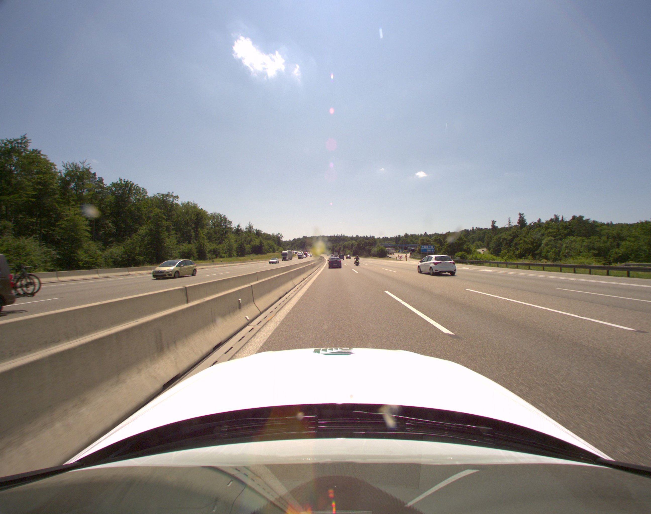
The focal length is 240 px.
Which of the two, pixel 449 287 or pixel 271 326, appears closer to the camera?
pixel 271 326

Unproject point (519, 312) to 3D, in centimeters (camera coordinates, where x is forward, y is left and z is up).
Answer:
(621, -484, -143)

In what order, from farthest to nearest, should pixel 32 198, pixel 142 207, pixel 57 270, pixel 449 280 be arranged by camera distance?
pixel 142 207, pixel 32 198, pixel 449 280, pixel 57 270

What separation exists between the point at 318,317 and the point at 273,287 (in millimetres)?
3273

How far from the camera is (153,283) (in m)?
16.9

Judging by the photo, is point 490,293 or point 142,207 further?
point 142,207

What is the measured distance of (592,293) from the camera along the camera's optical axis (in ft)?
28.5

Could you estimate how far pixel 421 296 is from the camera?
8.91 m

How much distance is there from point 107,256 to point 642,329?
79.8 metres

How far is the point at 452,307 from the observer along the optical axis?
6.98 m

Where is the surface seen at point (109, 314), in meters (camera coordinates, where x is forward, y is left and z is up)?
(4.28, 3.88, -1.03)

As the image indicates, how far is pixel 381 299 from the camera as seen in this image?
335 inches

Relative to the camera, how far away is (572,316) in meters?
5.68

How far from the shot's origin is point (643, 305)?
21.7 feet

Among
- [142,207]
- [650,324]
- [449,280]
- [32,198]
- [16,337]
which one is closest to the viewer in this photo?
[16,337]

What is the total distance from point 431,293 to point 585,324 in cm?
464

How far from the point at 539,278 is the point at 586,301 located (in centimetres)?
770

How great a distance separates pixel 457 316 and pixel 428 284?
664 centimetres

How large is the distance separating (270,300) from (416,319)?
4434 millimetres

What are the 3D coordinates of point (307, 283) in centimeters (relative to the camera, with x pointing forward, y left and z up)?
(1398, 131, -157)

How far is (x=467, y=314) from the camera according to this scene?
611cm

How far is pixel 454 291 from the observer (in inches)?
391

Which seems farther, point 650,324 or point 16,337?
point 650,324
